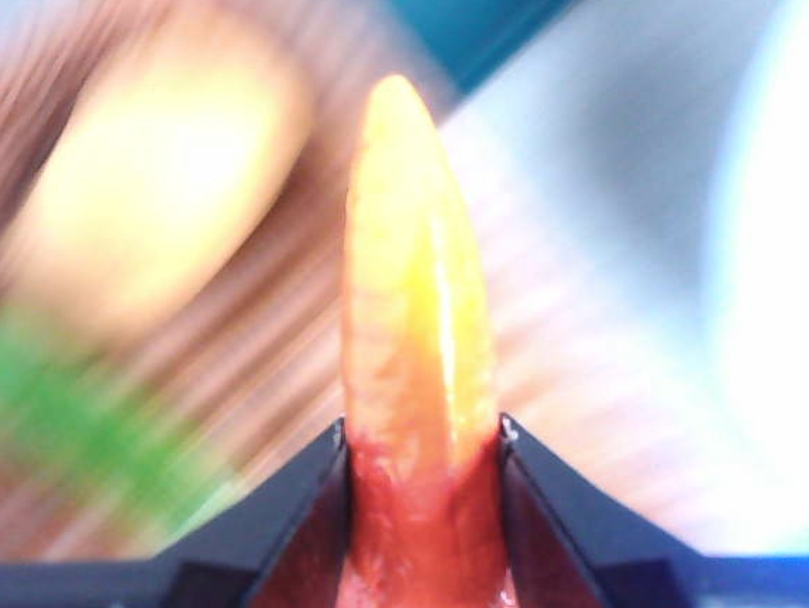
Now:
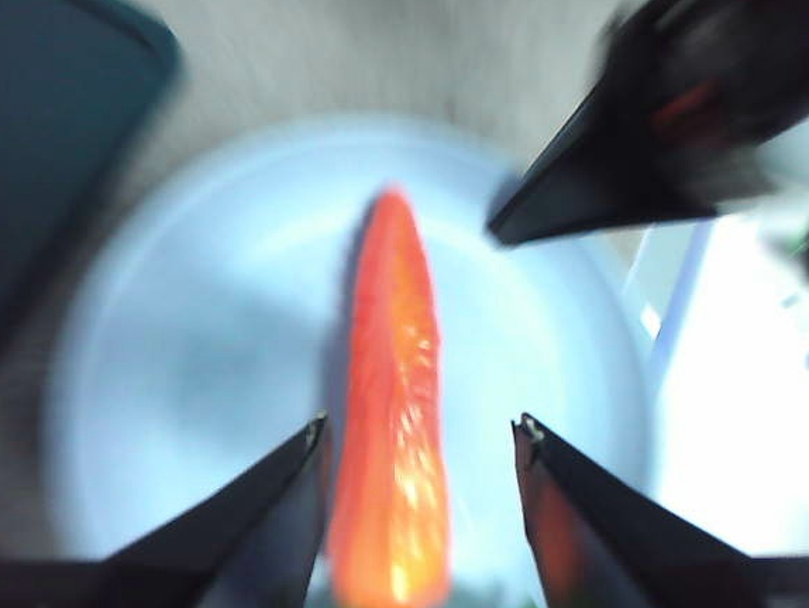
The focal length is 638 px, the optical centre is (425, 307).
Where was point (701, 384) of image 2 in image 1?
out of view
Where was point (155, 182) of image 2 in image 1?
out of view
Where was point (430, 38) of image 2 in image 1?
out of view
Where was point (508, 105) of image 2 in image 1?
out of view
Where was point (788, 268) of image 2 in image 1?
out of view
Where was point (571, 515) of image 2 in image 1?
on the gripper
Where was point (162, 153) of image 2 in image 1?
out of view
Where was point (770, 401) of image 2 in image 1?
out of view
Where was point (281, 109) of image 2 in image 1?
out of view
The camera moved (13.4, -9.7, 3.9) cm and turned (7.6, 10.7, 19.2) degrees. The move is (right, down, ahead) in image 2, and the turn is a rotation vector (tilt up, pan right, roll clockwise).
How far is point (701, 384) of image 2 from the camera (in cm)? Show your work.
Same point in image 1: out of view, so can't triangulate
Depth ≈ 33.7 cm
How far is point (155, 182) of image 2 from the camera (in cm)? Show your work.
Same point in image 1: out of view, so can't triangulate
Depth ≈ 28.8 cm
